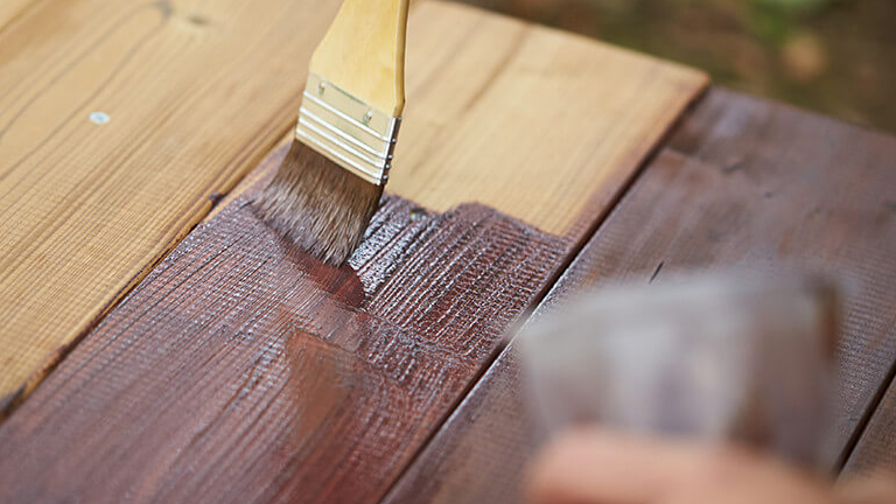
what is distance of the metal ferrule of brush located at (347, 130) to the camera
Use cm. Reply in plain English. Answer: From the viewpoint of this photo, the metal ferrule of brush located at (347, 130) is 73.0 cm away.
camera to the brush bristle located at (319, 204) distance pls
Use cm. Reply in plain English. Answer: The distance between the lens and the brush bristle located at (319, 204) is 73.1 cm.
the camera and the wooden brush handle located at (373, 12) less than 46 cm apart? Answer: no
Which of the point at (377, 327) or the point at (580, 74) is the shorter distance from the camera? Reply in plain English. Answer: Looking at the point at (377, 327) and the point at (580, 74), the camera sits closer to the point at (377, 327).
